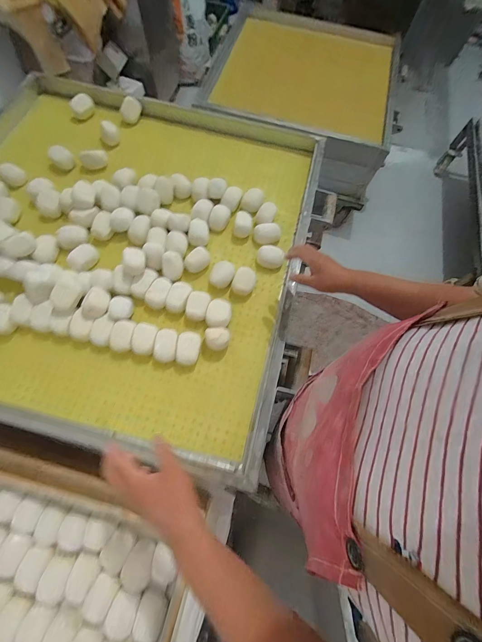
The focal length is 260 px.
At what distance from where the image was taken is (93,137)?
921mm

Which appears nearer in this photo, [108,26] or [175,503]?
[175,503]

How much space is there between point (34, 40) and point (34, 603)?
199.1cm

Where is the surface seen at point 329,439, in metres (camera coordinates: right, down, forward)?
(0.096, 0.129, 0.285)

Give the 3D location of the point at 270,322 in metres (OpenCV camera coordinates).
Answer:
(0.075, 0.004, 0.666)

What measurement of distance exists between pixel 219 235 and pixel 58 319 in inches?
17.87

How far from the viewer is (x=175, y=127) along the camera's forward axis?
2.949 ft

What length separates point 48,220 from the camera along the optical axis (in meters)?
0.730

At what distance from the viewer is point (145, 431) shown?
565 millimetres

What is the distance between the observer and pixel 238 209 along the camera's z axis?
78.0 cm

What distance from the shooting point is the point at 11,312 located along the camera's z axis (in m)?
0.614

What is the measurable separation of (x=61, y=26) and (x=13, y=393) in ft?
5.443

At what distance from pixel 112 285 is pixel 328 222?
61.1cm

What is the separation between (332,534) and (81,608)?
578 millimetres

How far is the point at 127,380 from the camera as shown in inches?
23.67

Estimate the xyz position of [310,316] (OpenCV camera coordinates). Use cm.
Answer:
(41.2, -2.5, 154.8)

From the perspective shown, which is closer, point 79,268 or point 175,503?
point 175,503

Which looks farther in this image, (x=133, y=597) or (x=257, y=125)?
(x=257, y=125)

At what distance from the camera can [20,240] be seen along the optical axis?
2.080 ft

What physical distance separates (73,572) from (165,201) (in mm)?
878

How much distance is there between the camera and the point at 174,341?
1.983 feet

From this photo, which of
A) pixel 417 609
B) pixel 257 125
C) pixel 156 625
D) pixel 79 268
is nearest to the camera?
pixel 417 609

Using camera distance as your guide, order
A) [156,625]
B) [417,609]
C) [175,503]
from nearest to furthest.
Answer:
[417,609] → [175,503] → [156,625]
